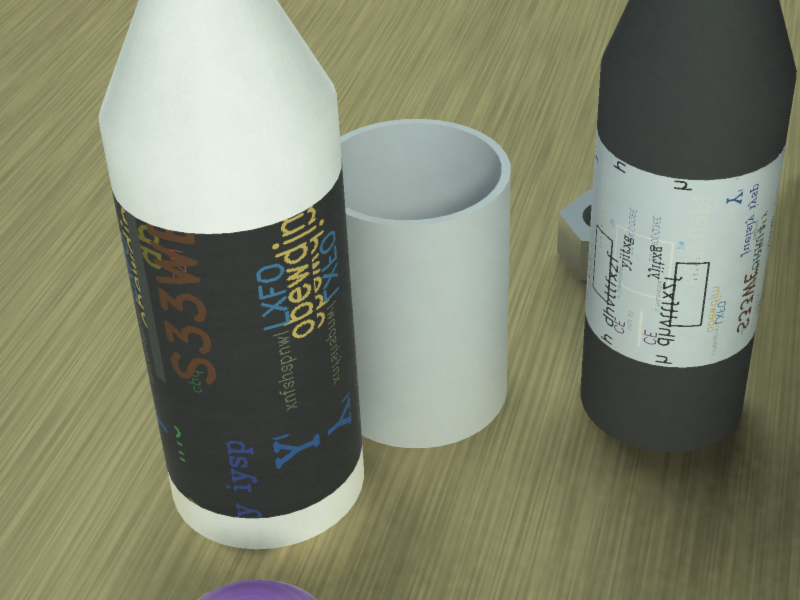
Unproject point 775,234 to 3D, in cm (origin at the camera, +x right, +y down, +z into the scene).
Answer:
(16.3, -2.8, 58.4)

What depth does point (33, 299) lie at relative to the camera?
22.27 inches

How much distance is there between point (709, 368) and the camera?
0.458 m

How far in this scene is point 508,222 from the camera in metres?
0.457

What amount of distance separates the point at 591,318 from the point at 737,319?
51mm

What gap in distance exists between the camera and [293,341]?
402 millimetres

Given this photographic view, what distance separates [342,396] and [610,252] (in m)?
0.100

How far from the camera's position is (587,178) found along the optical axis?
624 mm

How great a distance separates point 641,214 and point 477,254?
5.5 centimetres

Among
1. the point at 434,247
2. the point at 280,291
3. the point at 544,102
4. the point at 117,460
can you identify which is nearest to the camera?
the point at 280,291

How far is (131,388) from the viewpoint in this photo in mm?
518

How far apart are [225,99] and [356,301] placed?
11.6cm

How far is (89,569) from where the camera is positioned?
0.447 metres

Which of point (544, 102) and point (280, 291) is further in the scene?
point (544, 102)

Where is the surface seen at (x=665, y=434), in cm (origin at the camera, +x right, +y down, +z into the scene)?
(9.4, 4.8, 47.5)

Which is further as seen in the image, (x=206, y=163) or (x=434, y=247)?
(x=434, y=247)

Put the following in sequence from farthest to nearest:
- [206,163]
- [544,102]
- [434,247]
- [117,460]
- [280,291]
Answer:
1. [544,102]
2. [117,460]
3. [434,247]
4. [280,291]
5. [206,163]

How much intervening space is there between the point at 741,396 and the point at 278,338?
0.594ft

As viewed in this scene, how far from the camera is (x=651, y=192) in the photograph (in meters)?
0.418

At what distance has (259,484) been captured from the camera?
432 mm

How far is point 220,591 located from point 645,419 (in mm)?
175

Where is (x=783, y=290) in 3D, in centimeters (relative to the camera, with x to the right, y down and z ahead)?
(15.8, -0.4, 55.2)

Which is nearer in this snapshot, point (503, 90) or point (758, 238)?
point (758, 238)
